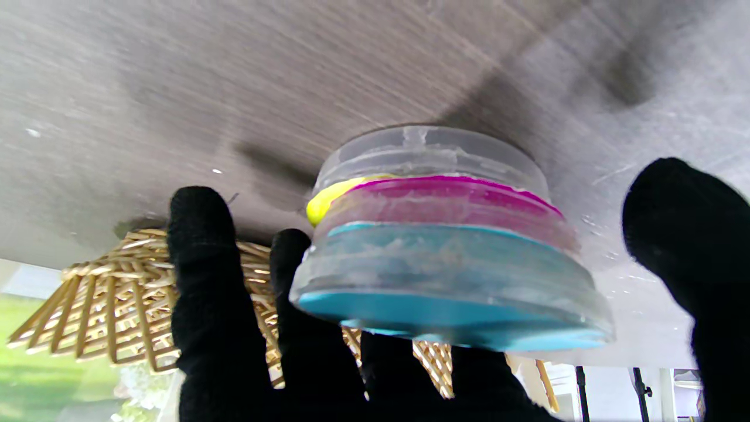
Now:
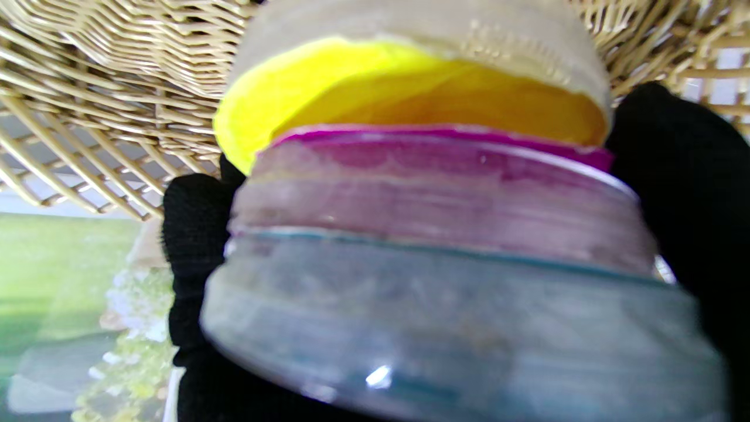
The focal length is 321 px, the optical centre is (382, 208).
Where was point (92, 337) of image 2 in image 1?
[107, 401]
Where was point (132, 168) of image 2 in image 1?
hidden
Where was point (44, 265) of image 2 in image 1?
hidden
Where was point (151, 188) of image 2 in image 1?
hidden
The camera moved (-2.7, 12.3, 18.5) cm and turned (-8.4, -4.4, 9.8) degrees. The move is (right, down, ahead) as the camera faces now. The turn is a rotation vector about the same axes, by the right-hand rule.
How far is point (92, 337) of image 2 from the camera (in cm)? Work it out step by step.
In image 1: (107, 401)
Lens distortion: small
Without the rotation = (107, 401) rotated by (8.4, 4.4, -9.8) degrees = (193, 369)
Disparity in x = 193 − 92 = 101 px
Pixels from centre = 193 − 382 = -189 px
Depth = (focal length × move right − pixels from centre × move ahead) / disparity = (321 × (-2.7) − (-189) × 18.5) / 101 = (-866.7 − (-3496.5)) / 101 = 2629.8 / 101 = 26.0 cm
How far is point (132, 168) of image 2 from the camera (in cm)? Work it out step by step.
In image 1: hidden, so can't triangulate
Depth by eye ≈ 14.5 cm
